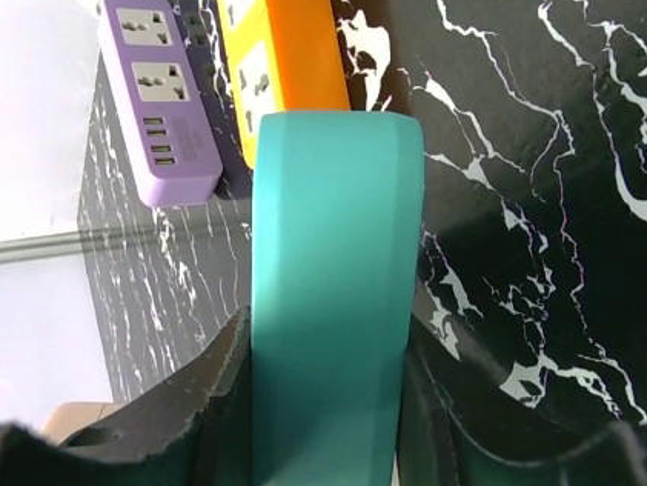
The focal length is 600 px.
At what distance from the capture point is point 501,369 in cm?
19.5

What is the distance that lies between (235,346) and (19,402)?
96.0 cm

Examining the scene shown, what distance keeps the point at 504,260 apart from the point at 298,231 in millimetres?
102

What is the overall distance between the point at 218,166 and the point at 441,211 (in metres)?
0.212

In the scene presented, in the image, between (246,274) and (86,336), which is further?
(86,336)

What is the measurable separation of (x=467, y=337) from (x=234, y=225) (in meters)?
0.212

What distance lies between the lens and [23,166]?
33.44 inches

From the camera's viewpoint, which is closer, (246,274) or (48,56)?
(246,274)

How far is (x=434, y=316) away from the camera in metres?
0.223

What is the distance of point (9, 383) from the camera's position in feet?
3.075

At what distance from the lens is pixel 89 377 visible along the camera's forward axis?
3.220ft

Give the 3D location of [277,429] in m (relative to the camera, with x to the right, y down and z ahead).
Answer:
(-0.009, 0.037, 0.118)

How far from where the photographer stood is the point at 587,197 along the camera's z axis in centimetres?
15.8

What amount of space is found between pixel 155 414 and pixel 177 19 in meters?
0.405

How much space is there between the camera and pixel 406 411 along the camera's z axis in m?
0.110

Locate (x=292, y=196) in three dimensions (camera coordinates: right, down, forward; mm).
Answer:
(-5, -8, 105)

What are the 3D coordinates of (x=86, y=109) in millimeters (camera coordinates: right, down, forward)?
(-306, -172, 782)

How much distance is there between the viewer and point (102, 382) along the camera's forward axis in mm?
984

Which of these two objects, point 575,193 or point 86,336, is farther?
point 86,336

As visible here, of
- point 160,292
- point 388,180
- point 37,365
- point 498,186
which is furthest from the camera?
point 37,365

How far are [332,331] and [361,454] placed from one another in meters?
0.028

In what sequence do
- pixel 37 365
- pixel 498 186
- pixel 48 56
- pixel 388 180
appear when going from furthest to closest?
pixel 37 365
pixel 48 56
pixel 498 186
pixel 388 180

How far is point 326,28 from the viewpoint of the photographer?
25.0 cm
